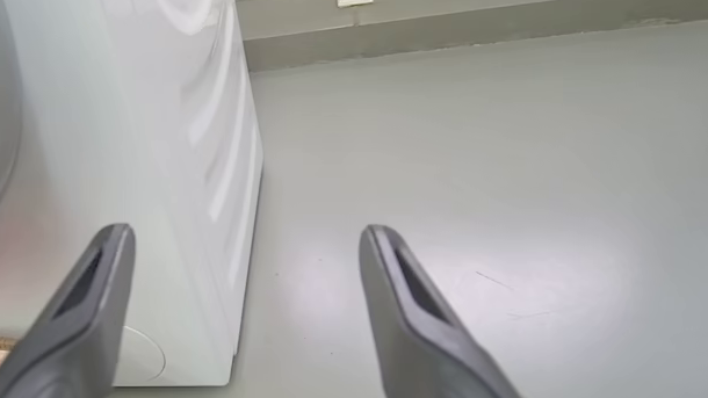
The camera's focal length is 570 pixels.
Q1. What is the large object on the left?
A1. A white appliance, likely a washing machine

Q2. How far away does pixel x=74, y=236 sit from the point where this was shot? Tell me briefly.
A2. Close to 44.4 cm.

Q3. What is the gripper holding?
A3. Nothing

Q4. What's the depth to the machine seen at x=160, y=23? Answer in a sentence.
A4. The camera is 44.0 cm from the machine seen at x=160, y=23.

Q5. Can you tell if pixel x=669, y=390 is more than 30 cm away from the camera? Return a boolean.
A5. True

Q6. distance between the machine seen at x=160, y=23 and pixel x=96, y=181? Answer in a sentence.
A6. They're about 13.8 cm apart.

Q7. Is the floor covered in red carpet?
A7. No, the floor is smooth, shiny and grey.

